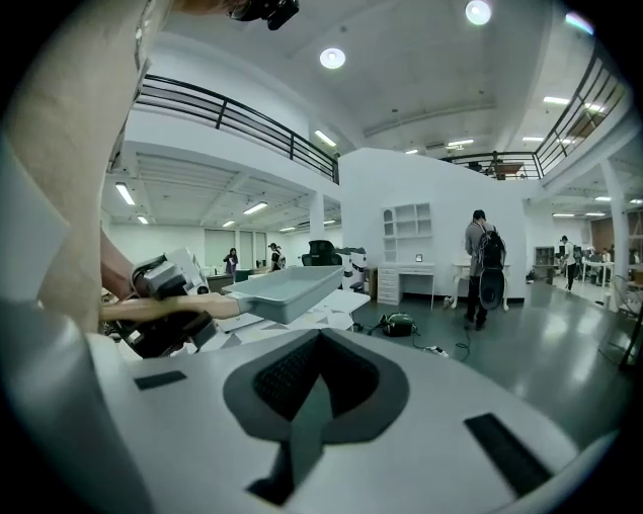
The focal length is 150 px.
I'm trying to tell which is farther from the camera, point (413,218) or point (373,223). Point (373,223).
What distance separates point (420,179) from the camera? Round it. ~8 feet.
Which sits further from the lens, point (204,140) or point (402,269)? Point (402,269).
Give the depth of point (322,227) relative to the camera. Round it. ~11 feet.
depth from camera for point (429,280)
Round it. ~9 feet.
